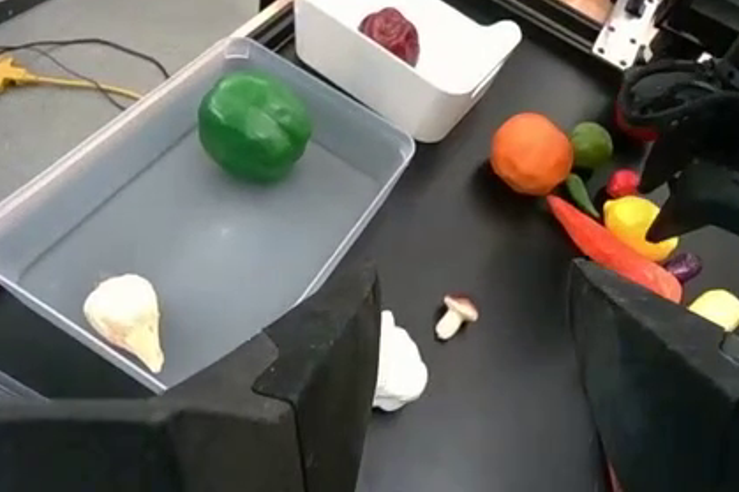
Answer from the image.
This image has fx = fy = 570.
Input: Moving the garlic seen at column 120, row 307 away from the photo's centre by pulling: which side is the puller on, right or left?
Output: left
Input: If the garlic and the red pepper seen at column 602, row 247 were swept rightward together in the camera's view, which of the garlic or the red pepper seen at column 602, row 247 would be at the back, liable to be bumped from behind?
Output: the garlic
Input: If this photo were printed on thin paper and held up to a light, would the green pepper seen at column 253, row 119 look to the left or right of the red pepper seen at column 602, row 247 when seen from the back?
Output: right
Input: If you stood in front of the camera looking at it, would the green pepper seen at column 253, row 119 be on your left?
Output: no
